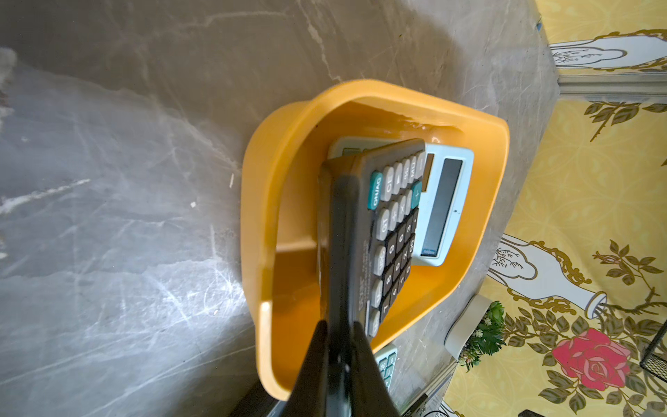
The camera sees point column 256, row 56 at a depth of 123 mm.
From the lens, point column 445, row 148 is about 208 mm away.
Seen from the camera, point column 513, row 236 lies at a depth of 642 mm.
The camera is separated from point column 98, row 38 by 88 mm.
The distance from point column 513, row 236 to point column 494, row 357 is 333 mm.
